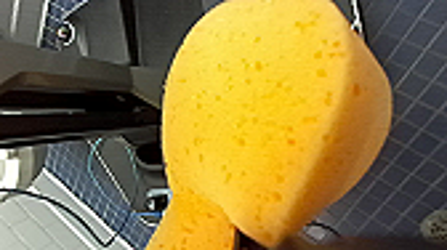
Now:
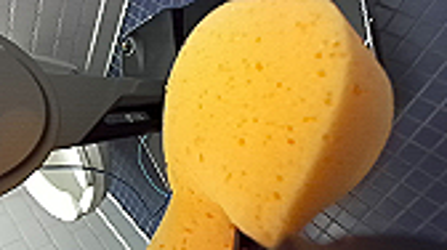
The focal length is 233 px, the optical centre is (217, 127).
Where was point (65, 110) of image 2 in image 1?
out of view
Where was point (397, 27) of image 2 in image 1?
out of view
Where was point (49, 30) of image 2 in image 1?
out of view
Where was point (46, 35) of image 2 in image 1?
out of view
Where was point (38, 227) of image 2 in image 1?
out of view
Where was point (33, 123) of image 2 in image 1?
out of view
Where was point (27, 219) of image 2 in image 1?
out of view
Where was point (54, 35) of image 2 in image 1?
out of view
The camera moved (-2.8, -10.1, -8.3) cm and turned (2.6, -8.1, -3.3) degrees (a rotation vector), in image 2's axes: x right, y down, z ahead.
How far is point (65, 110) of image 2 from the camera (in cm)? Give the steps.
Match in image 1: out of view, so can't triangulate
Depth ≈ 23.8 cm
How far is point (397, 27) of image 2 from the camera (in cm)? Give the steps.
Match in image 1: out of view, so can't triangulate
Depth ≈ 56.9 cm
